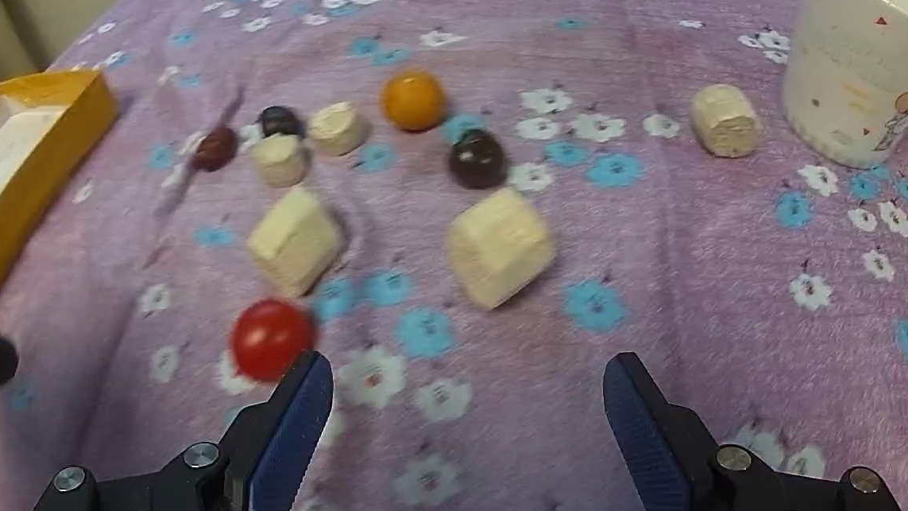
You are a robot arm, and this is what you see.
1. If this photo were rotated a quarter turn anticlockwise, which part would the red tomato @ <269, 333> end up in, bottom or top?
bottom
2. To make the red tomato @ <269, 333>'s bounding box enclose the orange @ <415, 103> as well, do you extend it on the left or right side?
right
